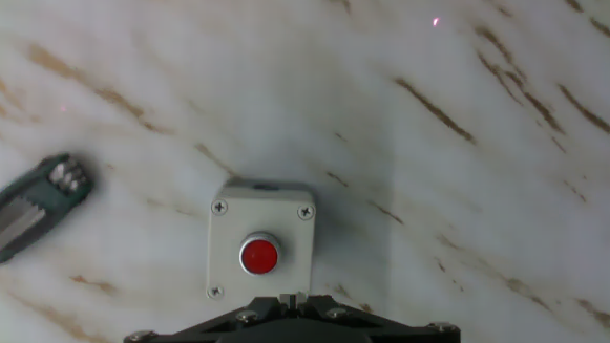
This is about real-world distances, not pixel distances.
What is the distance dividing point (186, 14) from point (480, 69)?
0.777 feet

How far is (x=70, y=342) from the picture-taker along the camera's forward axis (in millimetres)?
402

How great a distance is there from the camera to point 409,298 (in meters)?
0.397

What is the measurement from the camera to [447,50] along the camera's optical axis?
0.379 m

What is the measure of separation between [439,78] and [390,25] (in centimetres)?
5.7

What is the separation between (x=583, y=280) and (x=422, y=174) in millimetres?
159

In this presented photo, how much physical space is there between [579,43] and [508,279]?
0.645 feet

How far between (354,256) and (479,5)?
223 mm

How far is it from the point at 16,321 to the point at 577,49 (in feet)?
1.674

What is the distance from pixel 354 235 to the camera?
391 mm

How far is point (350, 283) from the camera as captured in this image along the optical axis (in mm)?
395

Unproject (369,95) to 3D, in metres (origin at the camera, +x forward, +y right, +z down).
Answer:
(0.382, 0.052, -0.061)

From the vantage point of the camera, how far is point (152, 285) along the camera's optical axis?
1.293 feet

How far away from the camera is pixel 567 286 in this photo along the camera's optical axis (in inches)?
15.53

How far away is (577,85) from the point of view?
380 millimetres

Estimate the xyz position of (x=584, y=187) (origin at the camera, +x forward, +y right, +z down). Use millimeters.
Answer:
(387, 226, 13)

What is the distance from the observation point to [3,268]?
393 mm

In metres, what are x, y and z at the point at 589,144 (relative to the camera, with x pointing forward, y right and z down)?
(0.384, 0.228, -0.022)
